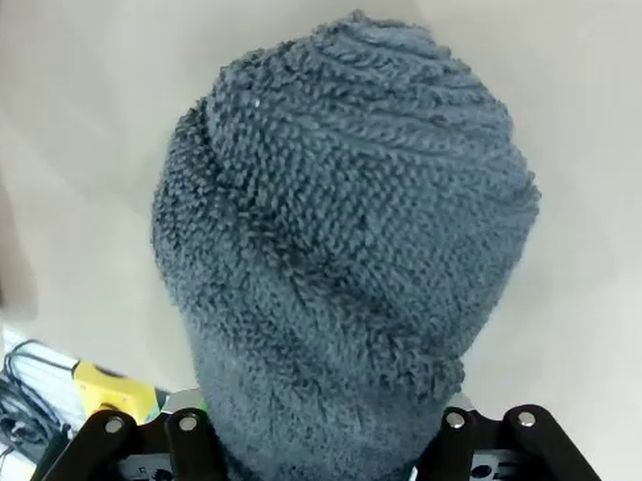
What is the direct line distance between the dark grey towel at pixel (344, 258) and the spot at (199, 116)? Measure in mm. No need to be exact. Leave out the unit.

38

How far off is the spot at (384, 175) from whoever took this picture? Measure in mm. No need to be exact. Leave out the unit.

77

distance camera the dark grey towel at pixel (344, 258)
Measure in mm. No need to be exact. Leave out the unit.

83

Which is at less depth: the spot at (604, 351) or the spot at (492, 70)?

spot at (492, 70)

